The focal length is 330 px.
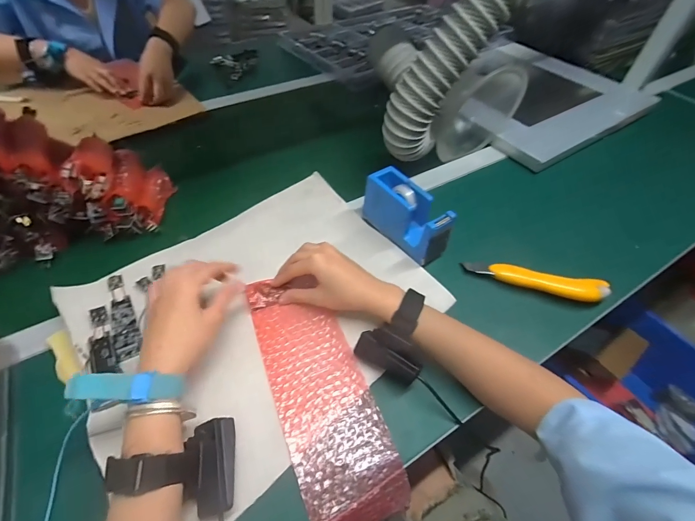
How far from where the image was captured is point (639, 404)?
1.038 metres

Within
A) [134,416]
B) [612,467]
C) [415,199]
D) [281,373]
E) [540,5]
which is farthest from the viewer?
[540,5]

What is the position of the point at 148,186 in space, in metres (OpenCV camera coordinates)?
(-0.306, -0.114, 0.512)

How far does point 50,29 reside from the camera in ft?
2.619

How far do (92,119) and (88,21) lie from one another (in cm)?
37.0

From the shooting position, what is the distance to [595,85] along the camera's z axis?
0.762 metres

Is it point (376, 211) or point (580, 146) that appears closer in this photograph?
point (376, 211)

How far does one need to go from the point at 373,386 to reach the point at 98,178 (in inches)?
16.87

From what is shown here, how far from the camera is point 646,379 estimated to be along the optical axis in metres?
1.101

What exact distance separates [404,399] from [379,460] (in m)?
0.069

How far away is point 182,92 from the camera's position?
767 mm

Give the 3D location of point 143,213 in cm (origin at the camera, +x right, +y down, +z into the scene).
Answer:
(-30.4, -7.0, 49.5)

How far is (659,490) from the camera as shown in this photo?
0.216 metres

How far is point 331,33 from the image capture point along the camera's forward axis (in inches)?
37.53

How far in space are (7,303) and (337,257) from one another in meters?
0.470

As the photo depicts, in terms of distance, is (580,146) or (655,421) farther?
(655,421)

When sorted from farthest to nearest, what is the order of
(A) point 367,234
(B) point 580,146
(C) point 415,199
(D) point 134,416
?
(B) point 580,146
(A) point 367,234
(C) point 415,199
(D) point 134,416

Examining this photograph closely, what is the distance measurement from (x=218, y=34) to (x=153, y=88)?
1.988m

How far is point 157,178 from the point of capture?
20.86 inches

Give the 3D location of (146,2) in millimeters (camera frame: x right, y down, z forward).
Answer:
(-505, -650, 837)

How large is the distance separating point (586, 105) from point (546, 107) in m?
0.087

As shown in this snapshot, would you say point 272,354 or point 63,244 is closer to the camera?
point 272,354

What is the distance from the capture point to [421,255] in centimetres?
44.1
